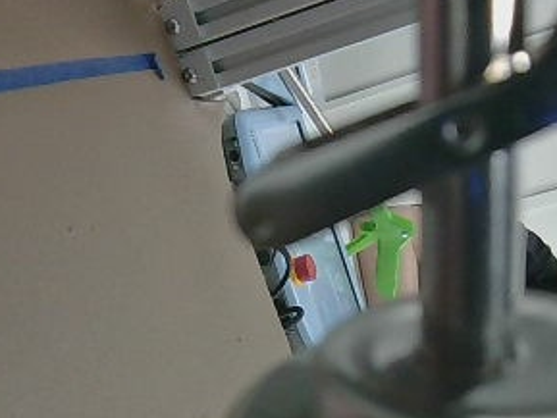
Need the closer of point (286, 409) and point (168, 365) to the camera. point (286, 409)
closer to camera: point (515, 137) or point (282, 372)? point (515, 137)
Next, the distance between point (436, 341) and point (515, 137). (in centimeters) 3.9
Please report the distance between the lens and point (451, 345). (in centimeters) 15.6
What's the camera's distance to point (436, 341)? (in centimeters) 15.8
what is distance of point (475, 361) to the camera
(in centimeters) 15.5
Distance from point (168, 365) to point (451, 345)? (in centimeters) 35.6
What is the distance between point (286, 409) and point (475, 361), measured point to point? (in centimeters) 3.7
